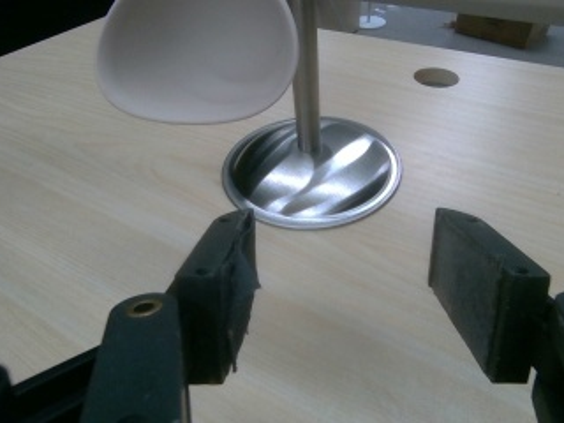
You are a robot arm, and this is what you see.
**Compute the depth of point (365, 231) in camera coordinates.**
The picture puts point (365, 231) at a depth of 269 mm.

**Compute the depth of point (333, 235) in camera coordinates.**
The picture puts point (333, 235) at a depth of 270 mm.

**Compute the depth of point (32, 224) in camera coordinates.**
The picture puts point (32, 224) at a depth of 310 mm.

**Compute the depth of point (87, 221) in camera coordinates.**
The picture puts point (87, 221) at a depth of 306 mm.

